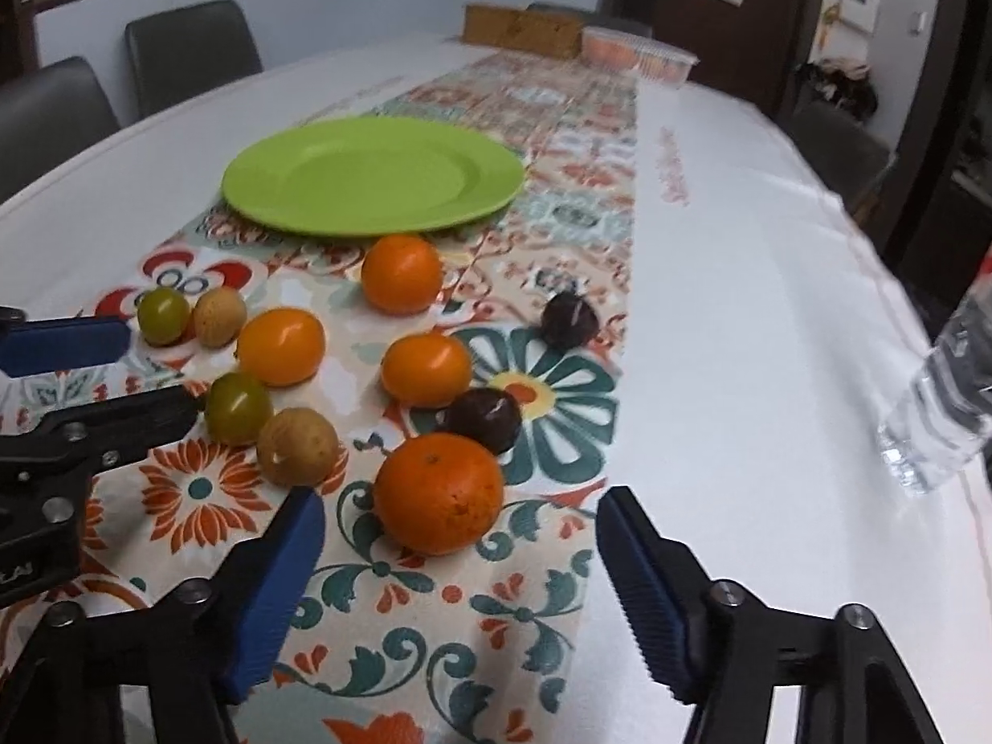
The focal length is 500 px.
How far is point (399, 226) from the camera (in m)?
0.268
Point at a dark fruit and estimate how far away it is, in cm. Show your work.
Pixel: (486, 415)
Endpoints: (454, 401), (519, 432)
Size in the image = sqrt((519 - 454)^2 + (432 - 401)^2) = 72 px
Real size: about 2.6 cm
Distance from the camera = focal length * real size / size in the image = 500 * 2.6 / 72 = 18.1 cm
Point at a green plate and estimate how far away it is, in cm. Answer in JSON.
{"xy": [361, 176], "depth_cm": 34.9}
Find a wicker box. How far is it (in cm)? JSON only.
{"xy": [500, 27], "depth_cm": 91.4}
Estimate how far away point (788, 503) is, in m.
0.179
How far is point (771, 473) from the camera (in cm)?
19.0
